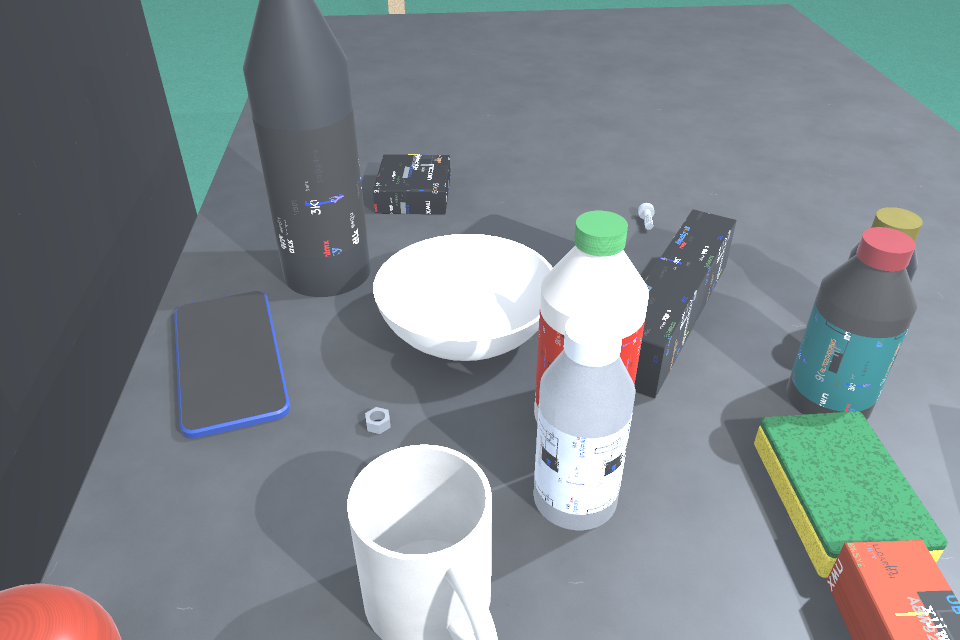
[INFO] d_depth(the bolt near [646, 214], point [281, 388]): 19 cm
[INFO] the bottle near [583, 425] range from camera: 41 cm
[INFO] line length point [859, 236] to the nut near [377, 415]: 49 cm
